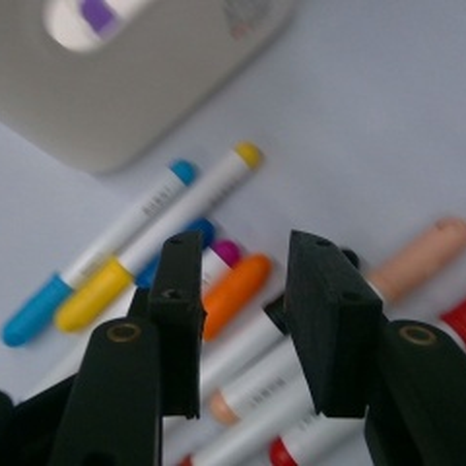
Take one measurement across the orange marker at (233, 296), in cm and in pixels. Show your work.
Actual span ~ 1.6 cm
Endpoints: (218, 282), (243, 306)
Span in pixels = sqrt((243 - 218)**2 + (306 - 282)**2) = 35 px
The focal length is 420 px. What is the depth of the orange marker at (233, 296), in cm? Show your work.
Distance = focal length * actual span / span in pixels = 420 * 1.6 / 35 = 19.2 cm
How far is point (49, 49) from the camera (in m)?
0.15
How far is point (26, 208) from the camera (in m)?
0.26
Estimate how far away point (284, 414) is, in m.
0.18
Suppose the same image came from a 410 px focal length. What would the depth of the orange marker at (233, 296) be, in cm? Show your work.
Distance = focal length * actual span / span in pixels = 410 * 1.6 / 35 = 18.7 cm
